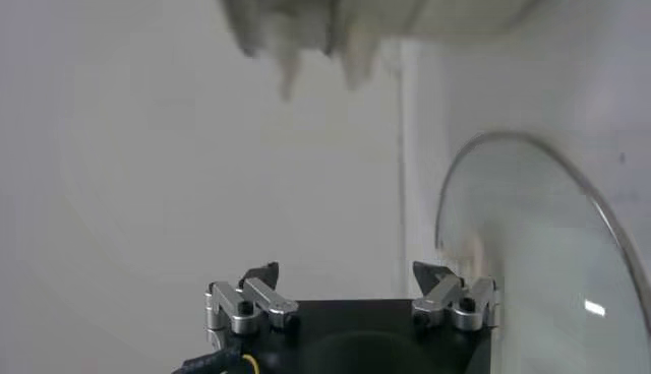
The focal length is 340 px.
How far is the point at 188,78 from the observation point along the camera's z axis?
55.2 cm

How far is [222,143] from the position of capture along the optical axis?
0.573 meters

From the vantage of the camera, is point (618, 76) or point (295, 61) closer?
point (618, 76)

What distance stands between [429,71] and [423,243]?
248mm

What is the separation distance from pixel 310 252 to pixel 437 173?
0.281 m

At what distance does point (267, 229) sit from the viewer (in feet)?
1.973

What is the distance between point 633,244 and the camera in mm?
185

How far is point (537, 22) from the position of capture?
23.6 centimetres

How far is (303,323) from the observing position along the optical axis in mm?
160

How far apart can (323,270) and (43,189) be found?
503mm

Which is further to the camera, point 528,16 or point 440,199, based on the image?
point 440,199

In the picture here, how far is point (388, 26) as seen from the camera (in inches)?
9.14

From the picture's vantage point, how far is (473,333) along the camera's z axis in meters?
0.150

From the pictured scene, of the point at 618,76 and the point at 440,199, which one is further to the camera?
the point at 440,199

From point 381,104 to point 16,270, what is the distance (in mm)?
703

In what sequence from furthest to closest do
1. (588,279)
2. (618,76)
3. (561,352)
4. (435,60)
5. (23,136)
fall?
1. (23,136)
2. (435,60)
3. (561,352)
4. (588,279)
5. (618,76)

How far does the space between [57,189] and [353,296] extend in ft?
1.808

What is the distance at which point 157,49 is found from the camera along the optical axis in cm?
54.1

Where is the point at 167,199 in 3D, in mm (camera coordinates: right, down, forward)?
(-275, 12, 581)

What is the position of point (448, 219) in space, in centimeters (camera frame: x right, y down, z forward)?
(15.1, 3.3, 41.4)

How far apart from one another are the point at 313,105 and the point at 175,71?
0.766 feet

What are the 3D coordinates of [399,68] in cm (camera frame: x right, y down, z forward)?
(12.0, -20.2, 54.5)

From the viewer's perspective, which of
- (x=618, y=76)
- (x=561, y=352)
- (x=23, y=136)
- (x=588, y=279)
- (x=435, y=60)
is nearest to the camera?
(x=618, y=76)
